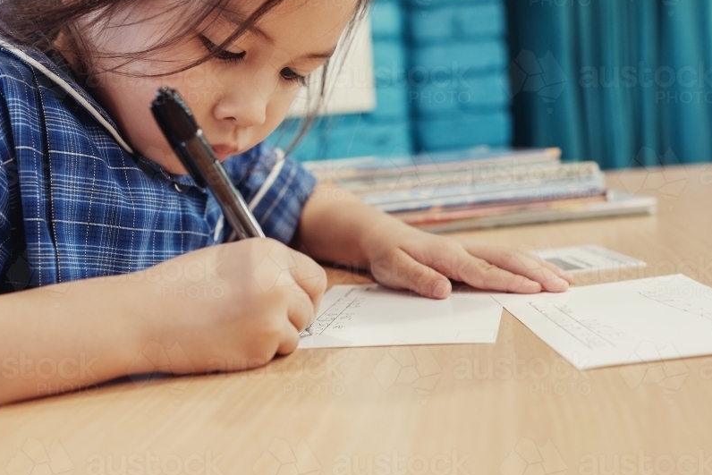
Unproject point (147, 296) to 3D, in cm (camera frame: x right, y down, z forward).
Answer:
(-12, 3, 45)

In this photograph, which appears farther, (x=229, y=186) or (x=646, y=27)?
(x=646, y=27)

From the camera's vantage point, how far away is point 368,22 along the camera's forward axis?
190cm

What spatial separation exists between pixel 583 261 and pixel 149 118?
391 mm

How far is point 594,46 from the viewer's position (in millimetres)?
2023

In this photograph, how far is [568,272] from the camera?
637 millimetres

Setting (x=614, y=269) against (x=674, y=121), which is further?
(x=674, y=121)

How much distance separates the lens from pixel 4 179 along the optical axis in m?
0.52

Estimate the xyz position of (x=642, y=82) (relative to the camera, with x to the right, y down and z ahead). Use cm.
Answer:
(75, -40, 201)

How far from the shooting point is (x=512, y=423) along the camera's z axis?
329 millimetres

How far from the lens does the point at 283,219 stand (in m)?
0.88

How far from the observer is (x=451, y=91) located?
2.02m

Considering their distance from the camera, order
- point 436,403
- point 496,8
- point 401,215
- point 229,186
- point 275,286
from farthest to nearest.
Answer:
point 496,8 → point 401,215 → point 229,186 → point 275,286 → point 436,403

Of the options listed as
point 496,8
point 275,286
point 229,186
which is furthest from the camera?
point 496,8

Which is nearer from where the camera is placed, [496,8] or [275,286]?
[275,286]

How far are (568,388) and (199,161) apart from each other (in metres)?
0.31

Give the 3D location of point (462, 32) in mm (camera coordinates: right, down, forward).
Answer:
(275, -528, 1986)

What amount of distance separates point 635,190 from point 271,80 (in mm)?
675

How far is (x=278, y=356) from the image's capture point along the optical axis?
0.46 meters

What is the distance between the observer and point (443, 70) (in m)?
2.01

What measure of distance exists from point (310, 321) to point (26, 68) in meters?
0.31

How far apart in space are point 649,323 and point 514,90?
5.75 ft

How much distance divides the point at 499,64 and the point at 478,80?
0.07m
